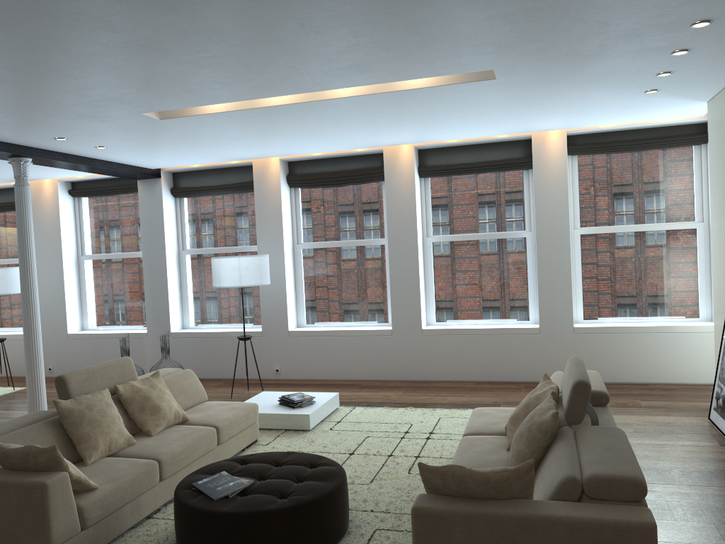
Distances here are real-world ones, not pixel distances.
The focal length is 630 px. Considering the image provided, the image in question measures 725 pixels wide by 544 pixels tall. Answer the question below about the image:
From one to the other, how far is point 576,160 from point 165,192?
18.5ft

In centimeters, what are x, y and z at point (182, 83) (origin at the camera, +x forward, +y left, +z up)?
(457, 131, 137)

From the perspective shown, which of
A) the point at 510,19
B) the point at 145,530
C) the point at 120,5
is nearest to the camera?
the point at 120,5

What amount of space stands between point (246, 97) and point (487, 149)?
3.87 metres

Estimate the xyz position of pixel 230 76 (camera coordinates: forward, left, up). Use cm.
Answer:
(443, 93, 138)

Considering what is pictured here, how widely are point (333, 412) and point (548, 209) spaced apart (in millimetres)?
3497

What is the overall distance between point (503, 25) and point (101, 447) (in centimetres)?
376

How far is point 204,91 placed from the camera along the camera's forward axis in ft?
15.7

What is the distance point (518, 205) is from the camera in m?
7.99

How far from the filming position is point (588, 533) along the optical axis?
8.39 feet

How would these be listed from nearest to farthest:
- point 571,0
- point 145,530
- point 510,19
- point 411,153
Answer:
point 571,0 → point 510,19 → point 145,530 → point 411,153

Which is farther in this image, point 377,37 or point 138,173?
point 138,173

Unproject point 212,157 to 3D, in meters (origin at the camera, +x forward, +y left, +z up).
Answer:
(8.02, 1.92, 1.46)

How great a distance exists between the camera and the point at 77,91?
4614 millimetres

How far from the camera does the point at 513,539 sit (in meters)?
2.64

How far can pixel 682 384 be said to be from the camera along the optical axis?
7.22 meters

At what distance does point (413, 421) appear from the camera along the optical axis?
20.2 feet

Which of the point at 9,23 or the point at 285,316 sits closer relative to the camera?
the point at 9,23

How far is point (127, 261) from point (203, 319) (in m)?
1.54

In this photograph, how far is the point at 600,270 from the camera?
772cm

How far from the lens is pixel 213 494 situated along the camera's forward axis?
11.8 feet

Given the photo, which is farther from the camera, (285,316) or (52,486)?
(285,316)

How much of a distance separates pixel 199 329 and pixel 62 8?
21.7 ft
